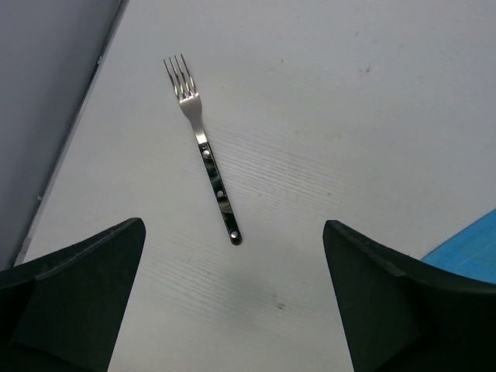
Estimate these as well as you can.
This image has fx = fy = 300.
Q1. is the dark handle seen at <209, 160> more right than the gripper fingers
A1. nope

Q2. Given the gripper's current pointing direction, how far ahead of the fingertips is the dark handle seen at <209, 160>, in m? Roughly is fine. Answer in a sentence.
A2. The approach depth from the fingertips to the dark handle seen at <209, 160> is about 0.15 m.

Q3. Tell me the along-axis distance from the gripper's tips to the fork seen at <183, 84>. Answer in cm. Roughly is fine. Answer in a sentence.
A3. The forward offset of the fork seen at <183, 84> from the gripper's fingertips along the gripper's axis is 23 cm.

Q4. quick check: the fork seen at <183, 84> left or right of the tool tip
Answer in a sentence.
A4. Relative to the end effector, the fork seen at <183, 84> falls on the left.

